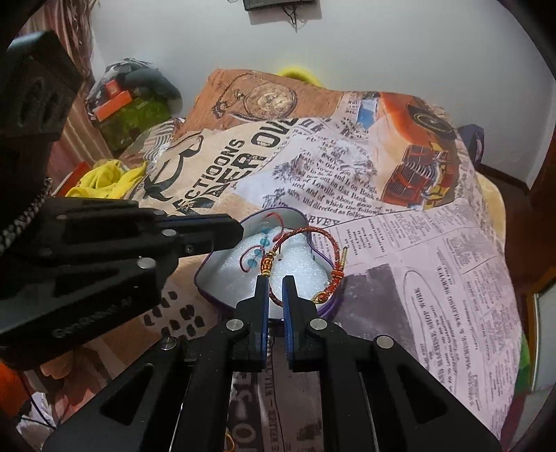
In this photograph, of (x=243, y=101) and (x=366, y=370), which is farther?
(x=243, y=101)

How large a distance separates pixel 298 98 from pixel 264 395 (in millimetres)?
551

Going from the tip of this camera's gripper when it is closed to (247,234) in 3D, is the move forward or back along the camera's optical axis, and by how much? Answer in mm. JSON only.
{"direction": "forward", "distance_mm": 52}

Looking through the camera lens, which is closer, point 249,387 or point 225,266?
point 249,387

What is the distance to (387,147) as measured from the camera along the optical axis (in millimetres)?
335

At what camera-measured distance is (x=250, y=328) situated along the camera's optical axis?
7.8 cm

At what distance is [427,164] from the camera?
263 mm

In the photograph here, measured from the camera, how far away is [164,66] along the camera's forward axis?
1.111 m

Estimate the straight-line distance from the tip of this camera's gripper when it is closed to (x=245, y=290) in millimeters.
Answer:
26

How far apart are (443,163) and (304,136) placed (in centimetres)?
24.8

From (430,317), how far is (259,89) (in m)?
0.568

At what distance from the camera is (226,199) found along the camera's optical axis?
21.2 cm

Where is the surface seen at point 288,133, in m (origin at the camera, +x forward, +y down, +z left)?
(0.282, -0.136, -0.025)

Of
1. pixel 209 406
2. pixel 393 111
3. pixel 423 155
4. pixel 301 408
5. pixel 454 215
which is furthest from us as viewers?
pixel 393 111

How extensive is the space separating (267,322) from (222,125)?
45.1 centimetres

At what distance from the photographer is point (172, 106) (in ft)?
4.598

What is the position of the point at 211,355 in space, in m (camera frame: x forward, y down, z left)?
(0.061, 0.042, 0.020)

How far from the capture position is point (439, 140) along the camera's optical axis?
0.330 metres

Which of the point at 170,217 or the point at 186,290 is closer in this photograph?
the point at 170,217

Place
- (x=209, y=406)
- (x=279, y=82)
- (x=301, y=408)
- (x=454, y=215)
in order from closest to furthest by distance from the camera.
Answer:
(x=209, y=406) → (x=301, y=408) → (x=454, y=215) → (x=279, y=82)

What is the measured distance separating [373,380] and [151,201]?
27.1 centimetres

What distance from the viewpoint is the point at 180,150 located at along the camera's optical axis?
45.7 centimetres

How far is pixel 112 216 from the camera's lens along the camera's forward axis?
0.310 ft

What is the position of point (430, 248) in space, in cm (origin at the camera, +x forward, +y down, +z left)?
(15.5, 1.7, -14.5)

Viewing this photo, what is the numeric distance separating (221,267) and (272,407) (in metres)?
0.111

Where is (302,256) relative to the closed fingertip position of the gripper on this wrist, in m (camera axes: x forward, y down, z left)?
(0.031, -0.017, -0.023)

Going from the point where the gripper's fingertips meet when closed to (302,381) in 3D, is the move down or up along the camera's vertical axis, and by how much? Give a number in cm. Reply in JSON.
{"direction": "down", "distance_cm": 6.1}
